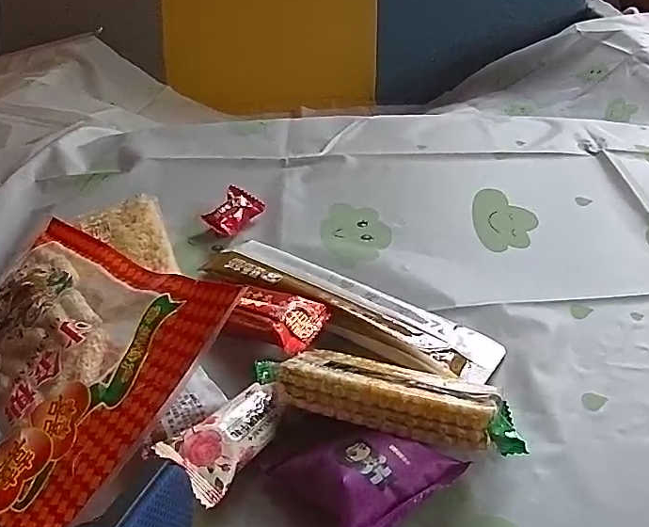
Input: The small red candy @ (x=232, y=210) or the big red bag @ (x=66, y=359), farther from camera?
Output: The small red candy
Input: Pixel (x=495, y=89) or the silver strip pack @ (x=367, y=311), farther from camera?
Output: Pixel (x=495, y=89)
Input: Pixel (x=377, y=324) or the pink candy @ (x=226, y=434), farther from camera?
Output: Pixel (x=377, y=324)
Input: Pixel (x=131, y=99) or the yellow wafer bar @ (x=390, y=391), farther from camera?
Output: Pixel (x=131, y=99)
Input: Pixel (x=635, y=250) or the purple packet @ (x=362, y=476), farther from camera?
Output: Pixel (x=635, y=250)
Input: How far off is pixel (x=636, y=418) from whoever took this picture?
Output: Roughly 235mm
